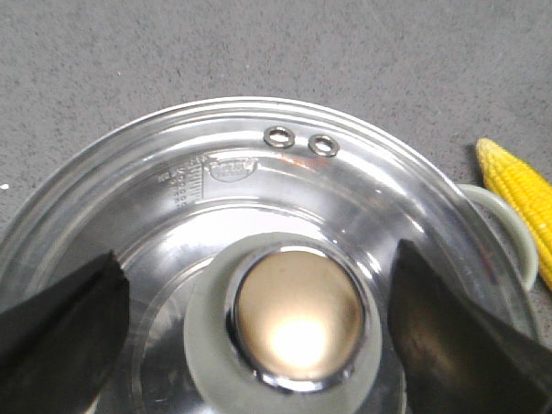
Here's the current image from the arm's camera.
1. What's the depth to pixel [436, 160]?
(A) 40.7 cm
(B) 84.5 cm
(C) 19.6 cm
(A) 40.7 cm
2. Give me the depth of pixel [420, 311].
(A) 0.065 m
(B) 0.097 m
(B) 0.097 m
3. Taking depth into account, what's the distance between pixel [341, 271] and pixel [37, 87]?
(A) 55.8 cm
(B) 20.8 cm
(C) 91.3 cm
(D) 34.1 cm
(D) 34.1 cm
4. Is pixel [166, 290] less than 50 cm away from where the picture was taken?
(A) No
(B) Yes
(B) Yes
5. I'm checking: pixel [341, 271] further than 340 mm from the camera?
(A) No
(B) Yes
(A) No
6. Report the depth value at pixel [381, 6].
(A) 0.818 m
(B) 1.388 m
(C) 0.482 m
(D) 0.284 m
(C) 0.482 m
